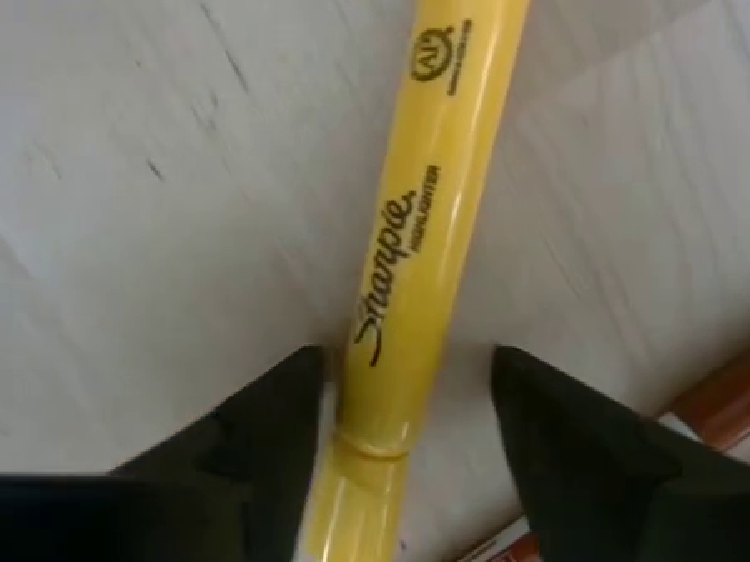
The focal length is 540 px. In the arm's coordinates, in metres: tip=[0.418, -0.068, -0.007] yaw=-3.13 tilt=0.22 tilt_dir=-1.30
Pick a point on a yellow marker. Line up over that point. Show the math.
Yellow marker: at (471, 0)
Going straight down, the gripper lands at: (413, 368)
Offset right in the image ≈ 0.008 m
Offset up in the image ≈ 0.062 m
Image right, in the arm's axes = (cos(yaw), sin(yaw)) = (cos(-3.13), sin(-3.13)) = (-1.000, -0.012)
Image up, in the arm's axes = (-sin(yaw), cos(yaw)) = (0.012, -1.000)
Move = offset right × image right + offset up × image up = 0.008 × (-1.000, -0.012) + 0.062 × (0.012, -1.000) = (-0.007, -0.062) m
Goal = tip + move = (0.418, -0.068) + (-0.007, -0.062) = (0.411, -0.130) m
Distance to move = √((-0.007)² + (-0.062)²) = 0.062 m
Lined up before moving (within 0.02 m)? 0.062 ≥ 0.02, so no
